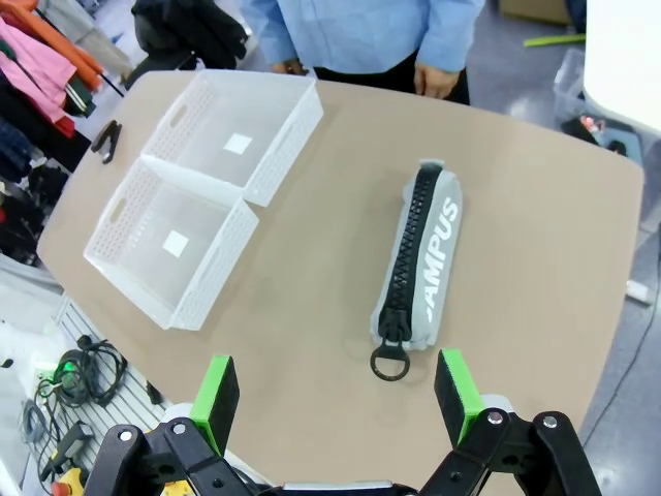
Please estimate how far the bag @ (x=422, y=264) lies from point (x=127, y=27). Answer in metres. Tell me briefly. Answer: Roughly 4.434 metres in a straight line.
Measure the straight-line distance from point (x=522, y=146) to point (x=373, y=473). Answer in metres. Tell me briefly. Answer: About 0.470 metres.
Distance from point (x=637, y=159) to point (x=537, y=264) (metres)? Tell me briefly. Answer: Just about 0.830 metres.
What's the depth of the bag @ (x=422, y=264) in this frame (metres)? Answer in a sentence. Answer: The depth is 0.388 metres.
how far between point (x=138, y=216) and point (x=312, y=428)
Answer in metres. Tell me briefly. Answer: Best guess: 0.504 metres.
For this image, is point (x=637, y=159) less than 0.4 metres away from the camera? Answer: No
How much distance separates the camera from point (x=373, y=473) (metres)? Tell me briefly. Answer: About 0.385 metres.
